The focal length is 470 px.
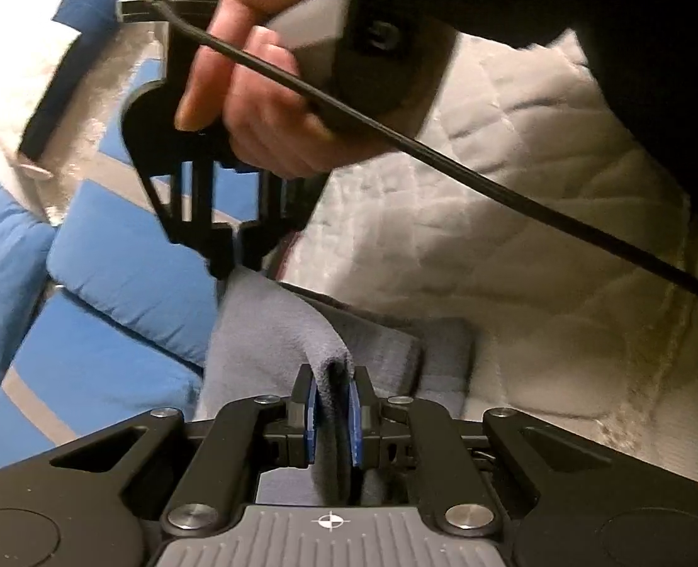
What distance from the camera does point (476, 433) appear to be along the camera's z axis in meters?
0.089

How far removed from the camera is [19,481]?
60 millimetres

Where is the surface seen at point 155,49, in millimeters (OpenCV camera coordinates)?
(-286, -347, 590)

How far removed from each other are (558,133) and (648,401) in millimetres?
96

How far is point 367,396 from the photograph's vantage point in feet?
0.363

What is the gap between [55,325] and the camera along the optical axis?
58.1 centimetres

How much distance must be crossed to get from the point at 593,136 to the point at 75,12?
2.665ft

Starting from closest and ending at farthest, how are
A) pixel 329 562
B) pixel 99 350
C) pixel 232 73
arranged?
pixel 329 562 < pixel 232 73 < pixel 99 350

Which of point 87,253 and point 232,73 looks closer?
point 232,73

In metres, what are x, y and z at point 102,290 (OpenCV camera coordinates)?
(-0.339, 0.012, 0.582)

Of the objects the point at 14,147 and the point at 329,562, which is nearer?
the point at 329,562

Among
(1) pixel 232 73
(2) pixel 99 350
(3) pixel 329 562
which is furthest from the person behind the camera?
(2) pixel 99 350

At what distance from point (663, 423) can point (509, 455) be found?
2.17 inches

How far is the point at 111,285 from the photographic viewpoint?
57.9 centimetres

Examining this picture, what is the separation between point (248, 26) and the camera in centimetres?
15.0

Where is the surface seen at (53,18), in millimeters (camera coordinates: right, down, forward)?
(-517, -464, 603)

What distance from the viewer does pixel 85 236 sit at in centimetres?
58.2

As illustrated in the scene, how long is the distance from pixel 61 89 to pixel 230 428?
763 mm

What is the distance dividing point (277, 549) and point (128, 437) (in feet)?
0.144

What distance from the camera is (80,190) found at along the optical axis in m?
0.594

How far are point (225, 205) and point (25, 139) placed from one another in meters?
0.380

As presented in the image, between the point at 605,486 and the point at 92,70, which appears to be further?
the point at 92,70

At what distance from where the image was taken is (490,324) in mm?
149
